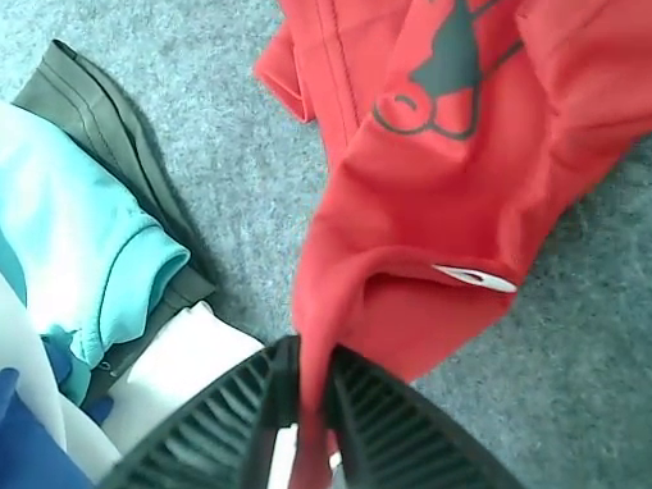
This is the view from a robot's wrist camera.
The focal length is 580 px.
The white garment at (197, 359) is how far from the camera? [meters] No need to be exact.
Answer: approximately 0.25 m
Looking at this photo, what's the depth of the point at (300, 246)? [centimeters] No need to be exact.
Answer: approximately 26 cm
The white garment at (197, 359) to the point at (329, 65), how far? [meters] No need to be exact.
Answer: approximately 0.13 m
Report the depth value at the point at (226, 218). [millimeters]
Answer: approximately 271 mm
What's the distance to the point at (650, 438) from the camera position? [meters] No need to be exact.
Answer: approximately 0.20 m
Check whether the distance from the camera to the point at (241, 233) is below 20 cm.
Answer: no
